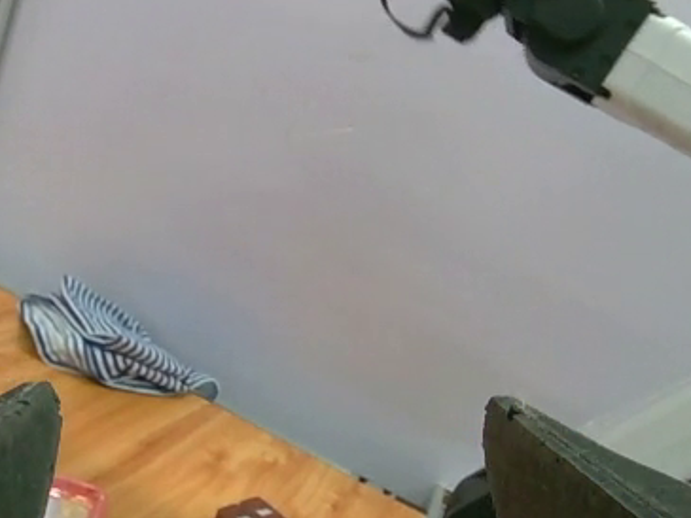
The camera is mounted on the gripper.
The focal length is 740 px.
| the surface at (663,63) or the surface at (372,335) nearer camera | the surface at (663,63) |
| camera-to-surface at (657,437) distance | 46.5 centimetres |
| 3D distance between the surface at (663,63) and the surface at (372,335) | 48.0 centimetres |
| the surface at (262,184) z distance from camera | 87.1 centimetres |
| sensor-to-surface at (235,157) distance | 87.4 centimetres |
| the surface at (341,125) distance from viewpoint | 84.6 centimetres |
